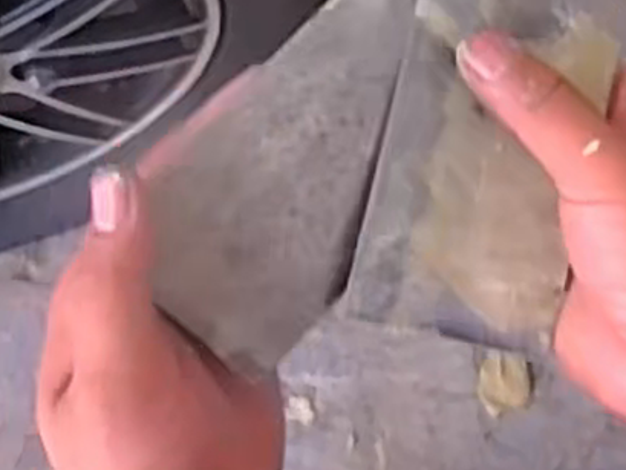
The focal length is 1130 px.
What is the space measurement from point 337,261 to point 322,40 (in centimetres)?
7.3

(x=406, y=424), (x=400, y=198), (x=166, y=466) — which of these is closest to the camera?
(x=166, y=466)

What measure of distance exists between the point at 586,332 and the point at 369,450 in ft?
1.822

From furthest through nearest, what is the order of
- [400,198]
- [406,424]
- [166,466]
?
[406,424], [400,198], [166,466]

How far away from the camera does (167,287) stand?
367 millimetres

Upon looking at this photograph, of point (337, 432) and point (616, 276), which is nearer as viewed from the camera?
point (616, 276)

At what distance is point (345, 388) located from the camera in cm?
92.3

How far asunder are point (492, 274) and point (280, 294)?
7.2 cm

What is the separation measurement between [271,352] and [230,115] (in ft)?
0.263

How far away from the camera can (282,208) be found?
0.370 metres

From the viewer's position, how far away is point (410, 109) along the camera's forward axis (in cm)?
37.4

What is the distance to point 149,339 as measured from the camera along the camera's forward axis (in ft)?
1.110

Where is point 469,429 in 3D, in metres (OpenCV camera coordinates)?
(0.125, 0.155, 0.888)

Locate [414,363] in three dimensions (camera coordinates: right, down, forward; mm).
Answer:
(83, 105, 916)

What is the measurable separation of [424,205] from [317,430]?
0.569 meters

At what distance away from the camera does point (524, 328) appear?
1.260ft

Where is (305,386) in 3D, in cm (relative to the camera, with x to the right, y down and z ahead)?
(-0.5, 12.5, 93.2)

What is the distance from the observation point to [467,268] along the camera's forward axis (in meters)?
0.381

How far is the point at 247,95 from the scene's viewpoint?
1.181 feet

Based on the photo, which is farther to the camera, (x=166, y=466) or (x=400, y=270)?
(x=400, y=270)

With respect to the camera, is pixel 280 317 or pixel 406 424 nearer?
pixel 280 317

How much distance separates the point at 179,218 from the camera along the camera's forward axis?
36.0 cm
